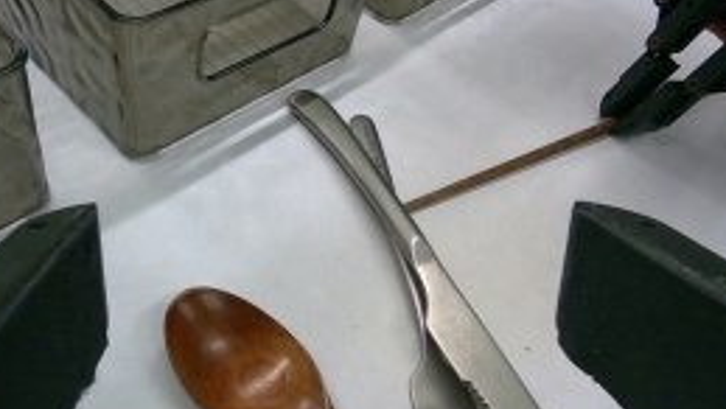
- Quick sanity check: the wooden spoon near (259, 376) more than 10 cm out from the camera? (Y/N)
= Y.
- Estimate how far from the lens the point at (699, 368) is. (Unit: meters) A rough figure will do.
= 0.08
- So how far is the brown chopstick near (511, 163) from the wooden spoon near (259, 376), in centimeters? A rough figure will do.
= 18
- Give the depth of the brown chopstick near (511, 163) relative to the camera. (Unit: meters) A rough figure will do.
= 0.32
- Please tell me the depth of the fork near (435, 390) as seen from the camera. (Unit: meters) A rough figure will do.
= 0.23
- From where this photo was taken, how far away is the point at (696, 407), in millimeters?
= 78
